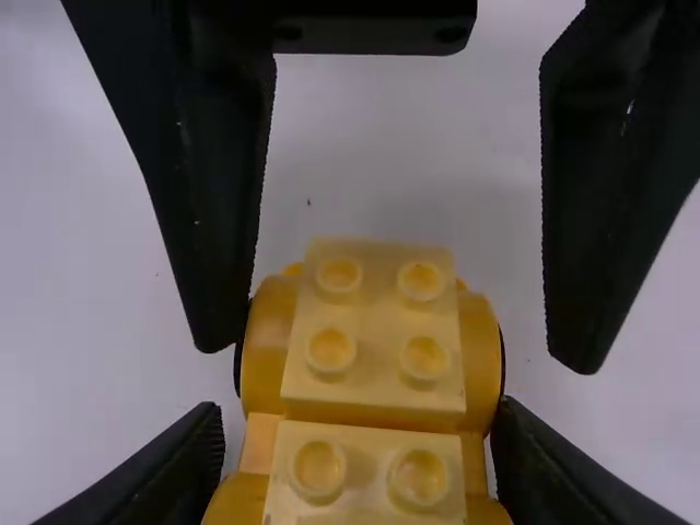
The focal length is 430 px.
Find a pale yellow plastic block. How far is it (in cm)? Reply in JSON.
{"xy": [336, 473], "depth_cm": 6.7}
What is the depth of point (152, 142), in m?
0.066
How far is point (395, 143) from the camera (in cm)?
17.6
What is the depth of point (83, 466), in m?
0.103
